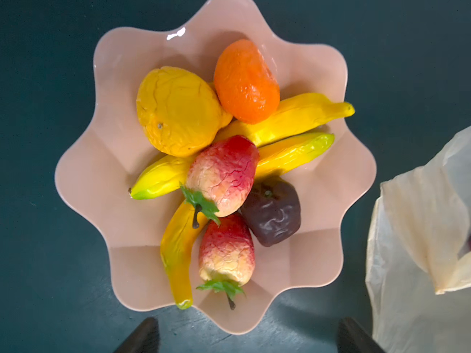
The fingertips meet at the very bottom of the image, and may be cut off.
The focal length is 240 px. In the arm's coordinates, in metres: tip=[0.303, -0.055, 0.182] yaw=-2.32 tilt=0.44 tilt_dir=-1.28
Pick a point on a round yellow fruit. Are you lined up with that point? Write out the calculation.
Round yellow fruit: at (178, 110)
Where the gripper would land: (218, 254)
Gap right in the image ≈ -0.028 m
Gap up in the image ≈ 0.102 m
Image right, in the arm's axes = (cos(yaw), sin(yaw)) = (cos(-2.32), sin(-2.32)) = (-0.681, -0.732)
Image up, in the arm's axes = (-sin(yaw), cos(yaw)) = (0.732, -0.681)
Move = gap right · image right + gap up · image up = -0.028 · (-0.681, -0.732) + 0.102 · (0.732, -0.681) = (0.094, -0.049) m
New position = tip + move = (0.303, -0.055) + (0.094, -0.049) = (0.397, -0.104) m
Length of the move = √(0.094² + (-0.049)²) = 0.106 m
Lined up (within 0.02 m)? 0.106 ≥ 0.02, so no
